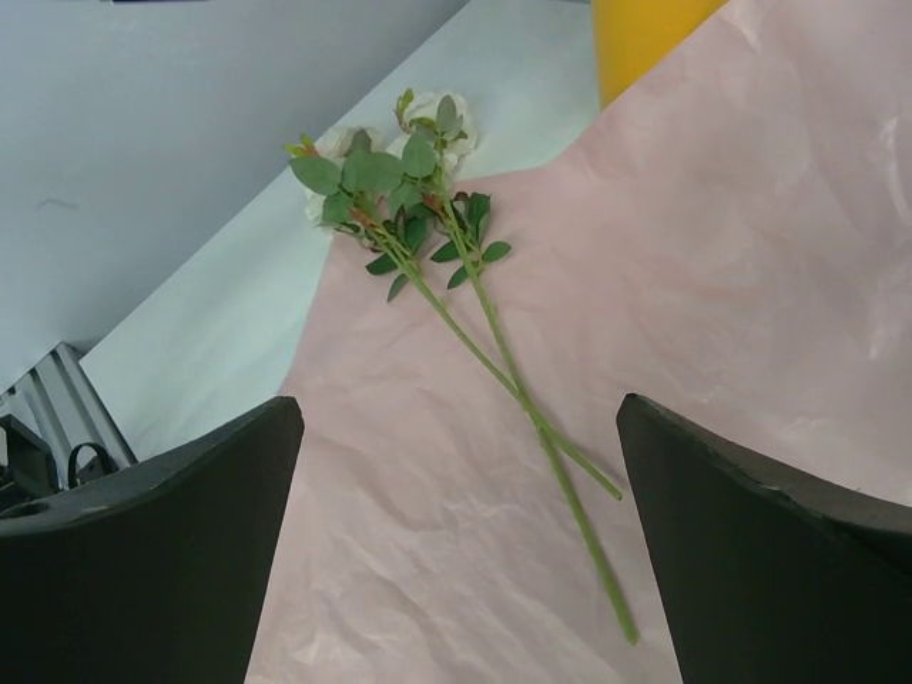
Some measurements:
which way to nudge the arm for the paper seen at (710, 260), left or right The paper seen at (710, 260)? right.
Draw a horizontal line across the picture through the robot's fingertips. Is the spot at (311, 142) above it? Yes.
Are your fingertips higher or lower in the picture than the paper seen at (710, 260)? The fingertips are lower in the picture.
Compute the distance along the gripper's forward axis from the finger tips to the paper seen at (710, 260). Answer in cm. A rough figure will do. Around 22 cm to go.
